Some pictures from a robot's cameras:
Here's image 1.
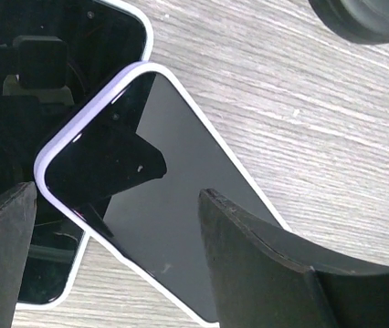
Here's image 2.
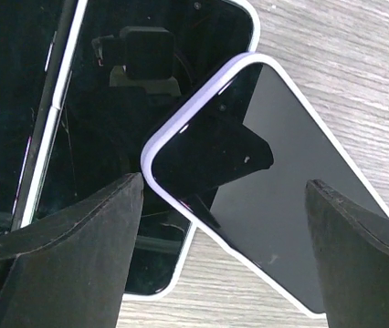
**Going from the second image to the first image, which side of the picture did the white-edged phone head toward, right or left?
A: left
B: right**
A

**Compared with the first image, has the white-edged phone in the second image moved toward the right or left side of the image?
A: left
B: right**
B

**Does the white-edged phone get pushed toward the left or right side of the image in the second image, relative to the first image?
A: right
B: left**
A

